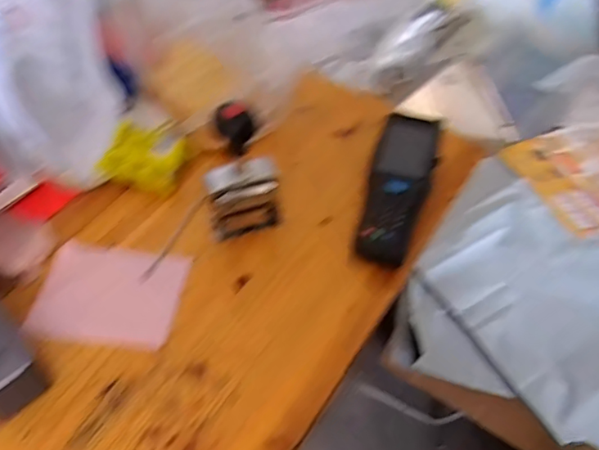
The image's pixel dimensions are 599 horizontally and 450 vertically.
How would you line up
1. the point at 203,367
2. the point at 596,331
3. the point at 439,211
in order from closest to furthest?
the point at 203,367 < the point at 439,211 < the point at 596,331

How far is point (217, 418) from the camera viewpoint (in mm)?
428

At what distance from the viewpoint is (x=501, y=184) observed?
92.5 centimetres

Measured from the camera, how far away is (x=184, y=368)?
0.452 m

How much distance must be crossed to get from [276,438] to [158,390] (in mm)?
103

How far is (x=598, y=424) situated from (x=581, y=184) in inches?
16.65

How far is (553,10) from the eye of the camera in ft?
4.722

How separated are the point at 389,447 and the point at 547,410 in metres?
0.310

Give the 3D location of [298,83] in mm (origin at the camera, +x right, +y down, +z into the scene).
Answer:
(-1, -163, 639)

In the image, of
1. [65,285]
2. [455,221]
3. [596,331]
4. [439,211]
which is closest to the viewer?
[65,285]

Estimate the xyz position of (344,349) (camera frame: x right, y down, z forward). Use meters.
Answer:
(0.039, 0.108, 0.476)

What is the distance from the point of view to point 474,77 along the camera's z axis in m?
0.936

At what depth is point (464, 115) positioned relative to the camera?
3.306 ft

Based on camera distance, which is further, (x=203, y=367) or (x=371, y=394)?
(x=371, y=394)

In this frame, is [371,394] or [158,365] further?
[371,394]

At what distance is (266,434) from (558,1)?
4.682 feet

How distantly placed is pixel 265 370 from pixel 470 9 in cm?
96.1

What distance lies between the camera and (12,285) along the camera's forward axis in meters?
0.489

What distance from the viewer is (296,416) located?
17.23 inches

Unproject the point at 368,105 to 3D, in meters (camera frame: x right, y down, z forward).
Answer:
(0.080, -0.138, 0.642)

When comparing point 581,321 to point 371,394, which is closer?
point 581,321

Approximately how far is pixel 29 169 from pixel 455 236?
1.928ft

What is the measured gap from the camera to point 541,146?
0.970 m
